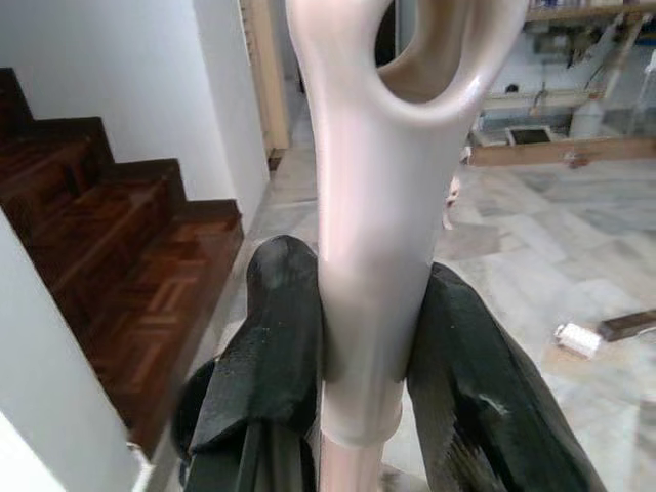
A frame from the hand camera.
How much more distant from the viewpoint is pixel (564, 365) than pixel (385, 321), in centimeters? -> ~95.0cm.
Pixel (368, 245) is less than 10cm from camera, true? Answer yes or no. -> Yes.
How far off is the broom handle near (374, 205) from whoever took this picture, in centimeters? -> ~6.4cm.
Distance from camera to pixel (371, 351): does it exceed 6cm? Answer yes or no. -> Yes.
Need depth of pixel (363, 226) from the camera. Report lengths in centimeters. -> ~6.6cm.
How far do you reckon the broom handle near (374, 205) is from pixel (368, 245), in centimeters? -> ~0.7cm.
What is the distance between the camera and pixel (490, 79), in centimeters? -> ~6.7cm.
